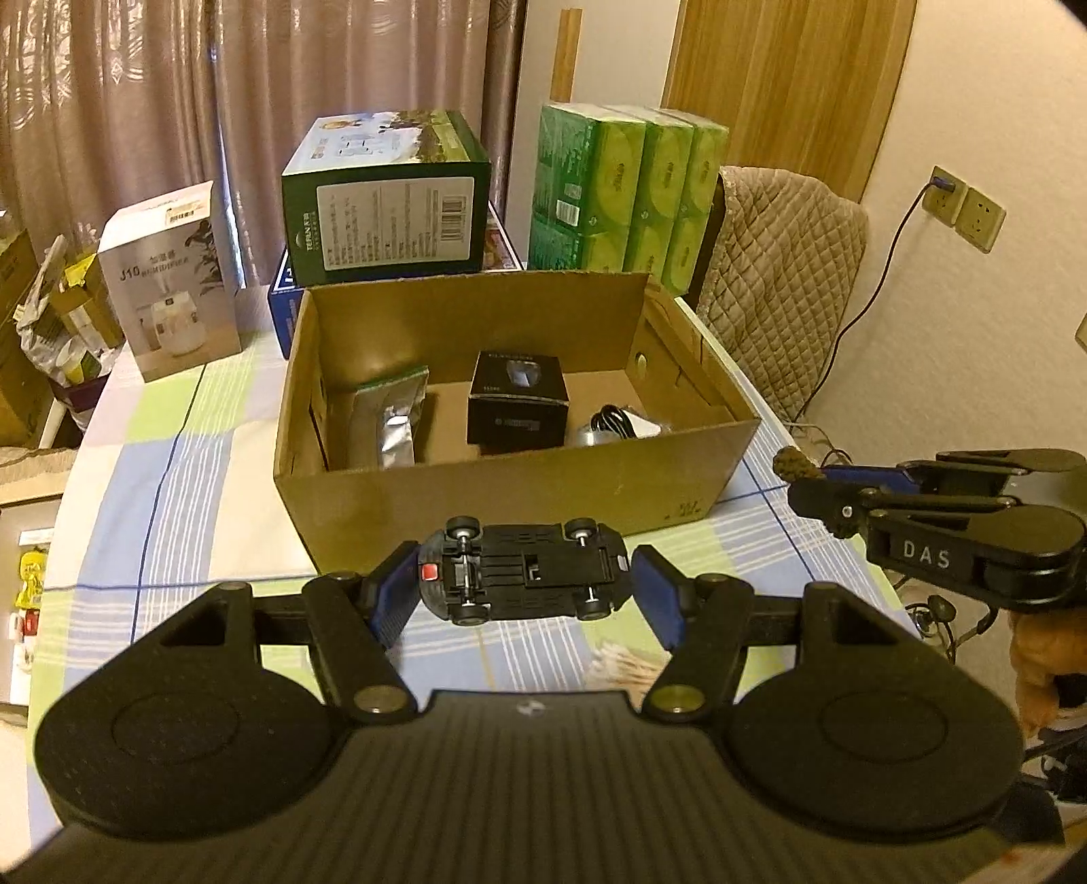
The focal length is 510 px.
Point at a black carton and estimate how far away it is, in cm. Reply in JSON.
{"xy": [518, 402], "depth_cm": 39.1}
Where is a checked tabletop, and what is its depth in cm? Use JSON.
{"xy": [170, 477], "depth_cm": 39.4}
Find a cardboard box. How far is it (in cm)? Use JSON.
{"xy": [517, 490], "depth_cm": 32.3}
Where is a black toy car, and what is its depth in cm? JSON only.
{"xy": [524, 575], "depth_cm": 13.9}
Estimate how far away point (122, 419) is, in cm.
42.7
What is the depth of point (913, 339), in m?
0.742
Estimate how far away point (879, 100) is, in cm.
61.4
